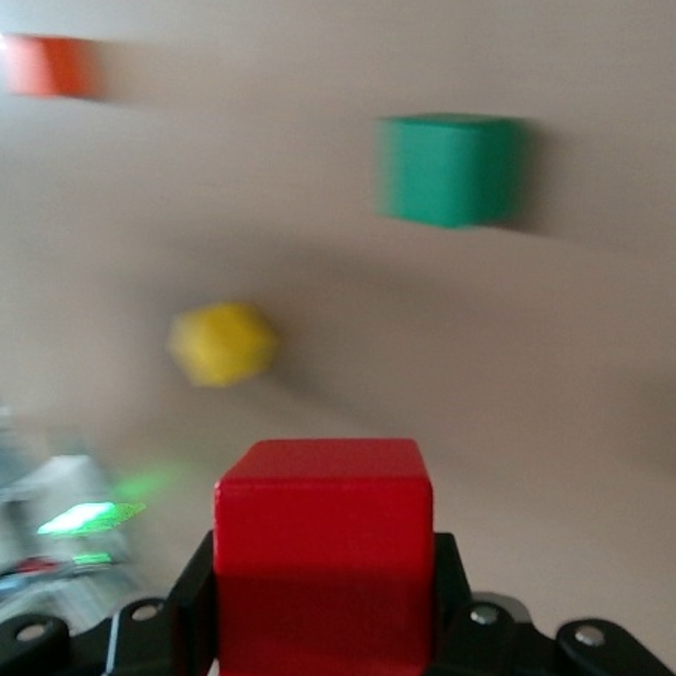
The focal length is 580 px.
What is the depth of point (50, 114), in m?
0.645
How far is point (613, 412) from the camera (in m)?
0.306
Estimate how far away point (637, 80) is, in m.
0.248
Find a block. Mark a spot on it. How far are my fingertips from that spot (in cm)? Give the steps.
Where the fingertips would meet: pixel (335, 564), depth ≈ 16.4 cm
Block: pixel (325, 522), depth ≈ 12.8 cm
Forward = object depth − fingertip depth = 12.8 − 16.4 = -3.6 cm
Right of the fingertips ≈ 0.0 cm
Down from the fingertips ≈ -2.2 cm
Distance = √(forward² + right² + down²) = √((-3.6)² + 0.0² + (-2.2)²) = 4.2 cm
